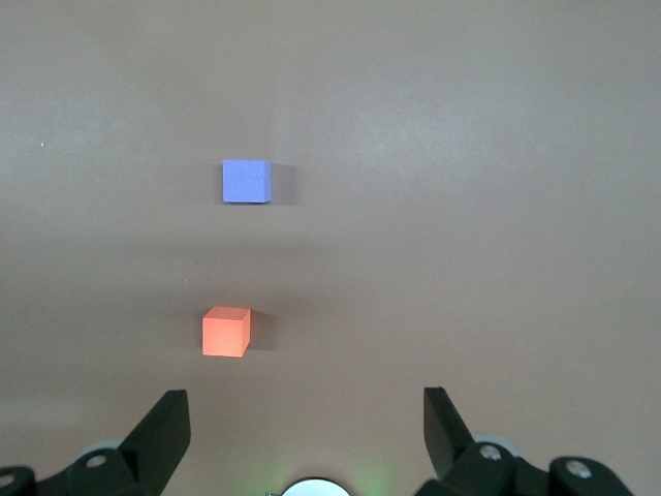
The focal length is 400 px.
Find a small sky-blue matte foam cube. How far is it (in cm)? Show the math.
Location: (246, 178)
Edge pixels: (223, 181), (271, 181)
Apparent size = 271 - 223 = 48 px
Physical size ≈ 6.8 cm
Distance from the camera = focal length · physical size / apparent size = 400 · 6.8 / 48 = 56.7 cm
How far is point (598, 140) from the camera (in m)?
0.611
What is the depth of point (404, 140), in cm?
62.0
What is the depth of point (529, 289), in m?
0.655
